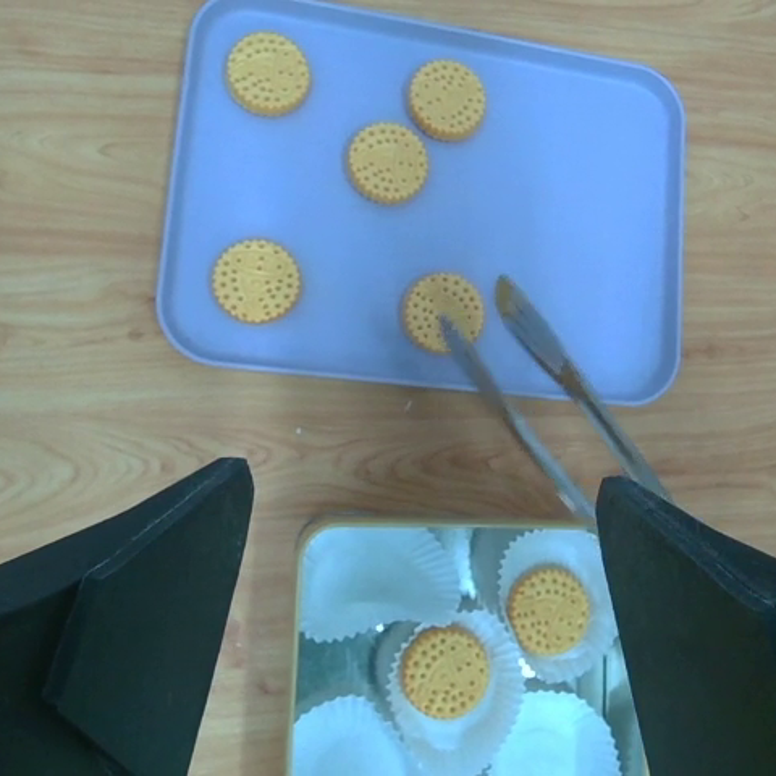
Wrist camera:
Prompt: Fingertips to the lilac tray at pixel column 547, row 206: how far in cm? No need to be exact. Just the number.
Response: 32

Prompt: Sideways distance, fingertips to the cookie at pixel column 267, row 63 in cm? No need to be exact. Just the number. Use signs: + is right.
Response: -10

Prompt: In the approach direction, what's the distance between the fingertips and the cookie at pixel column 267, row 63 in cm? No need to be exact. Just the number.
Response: 32

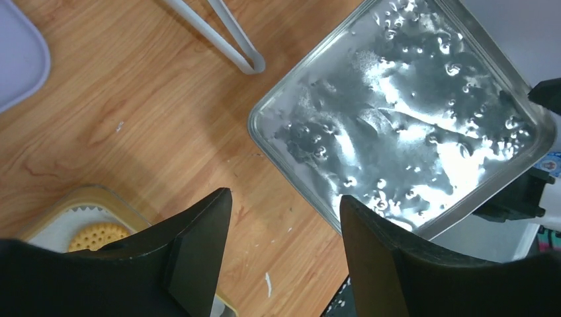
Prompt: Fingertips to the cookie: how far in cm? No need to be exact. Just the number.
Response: 18

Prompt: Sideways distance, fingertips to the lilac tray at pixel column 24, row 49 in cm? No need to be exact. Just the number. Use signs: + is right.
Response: -19

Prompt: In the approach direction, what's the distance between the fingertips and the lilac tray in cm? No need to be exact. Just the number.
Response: 11

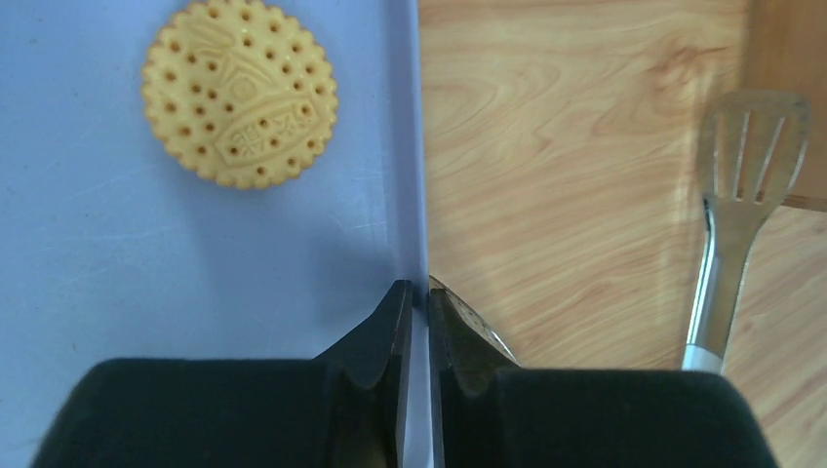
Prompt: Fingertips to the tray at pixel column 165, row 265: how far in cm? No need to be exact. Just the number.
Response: 8

